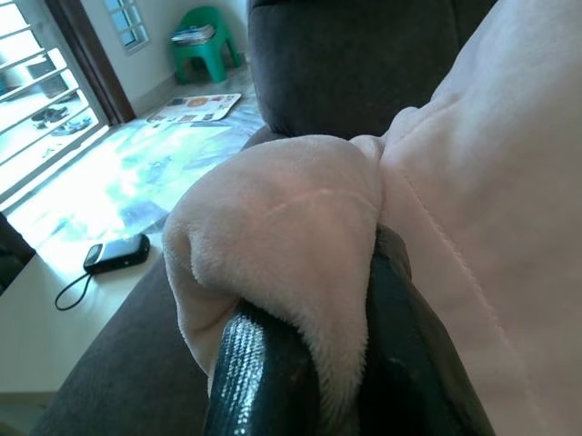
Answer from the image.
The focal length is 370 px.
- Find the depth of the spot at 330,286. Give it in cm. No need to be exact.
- 6 centimeters
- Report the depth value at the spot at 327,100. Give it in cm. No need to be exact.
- 51 centimeters
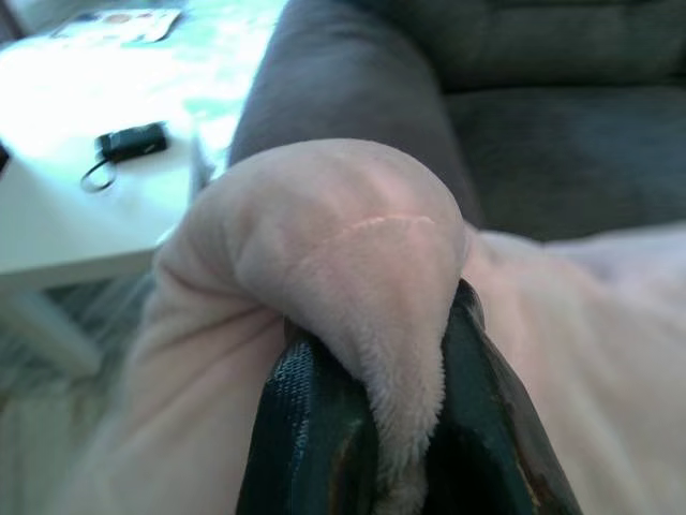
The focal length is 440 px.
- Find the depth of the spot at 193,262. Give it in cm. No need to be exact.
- 10 centimeters
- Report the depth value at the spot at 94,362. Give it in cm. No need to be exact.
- 87 centimeters
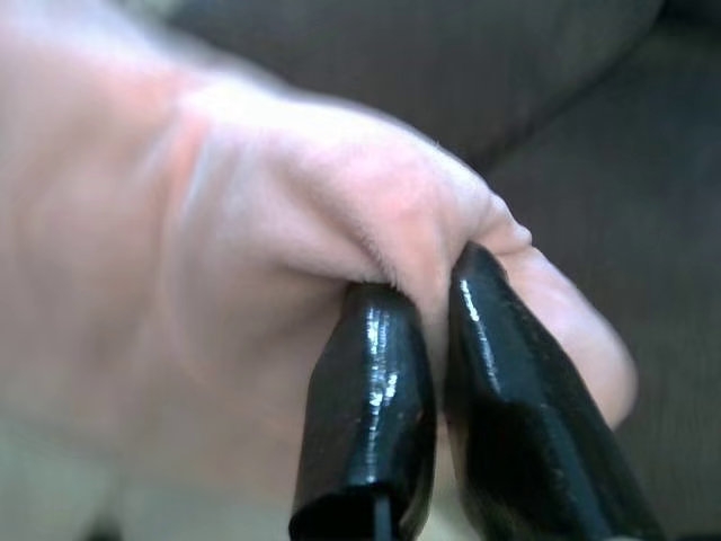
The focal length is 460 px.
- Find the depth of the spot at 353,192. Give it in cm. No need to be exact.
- 7 centimeters
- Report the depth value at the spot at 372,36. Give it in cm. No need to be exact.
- 32 centimeters
